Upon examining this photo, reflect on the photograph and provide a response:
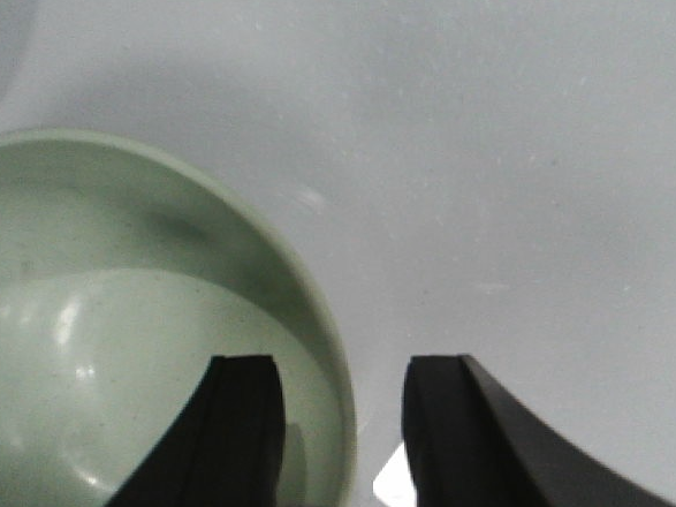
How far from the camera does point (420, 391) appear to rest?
3.89 inches

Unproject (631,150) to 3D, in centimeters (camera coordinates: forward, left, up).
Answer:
(16.1, -8.2, 2.9)

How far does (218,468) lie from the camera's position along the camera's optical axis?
80mm

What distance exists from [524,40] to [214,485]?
0.471 feet

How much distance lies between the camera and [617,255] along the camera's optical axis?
0.17 meters

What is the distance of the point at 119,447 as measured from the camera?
179 mm

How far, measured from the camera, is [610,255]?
0.542 ft

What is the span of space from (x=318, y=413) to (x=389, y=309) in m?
0.04

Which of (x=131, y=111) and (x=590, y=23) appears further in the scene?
(x=131, y=111)

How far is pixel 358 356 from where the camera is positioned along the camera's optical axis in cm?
17.9

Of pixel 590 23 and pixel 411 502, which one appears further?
pixel 411 502

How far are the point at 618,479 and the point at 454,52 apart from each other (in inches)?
4.99

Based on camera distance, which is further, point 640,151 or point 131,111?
point 131,111

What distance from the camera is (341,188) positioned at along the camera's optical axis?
0.17 m

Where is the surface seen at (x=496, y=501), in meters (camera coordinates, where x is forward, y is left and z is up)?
(0.076, -0.021, -0.033)

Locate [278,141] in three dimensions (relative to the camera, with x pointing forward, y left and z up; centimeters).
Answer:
(17.4, 1.8, 3.5)

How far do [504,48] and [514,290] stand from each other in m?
0.07

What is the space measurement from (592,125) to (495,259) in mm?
46

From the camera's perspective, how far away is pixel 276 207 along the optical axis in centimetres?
17.6

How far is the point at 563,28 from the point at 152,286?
142mm

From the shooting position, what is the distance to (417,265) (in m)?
0.17
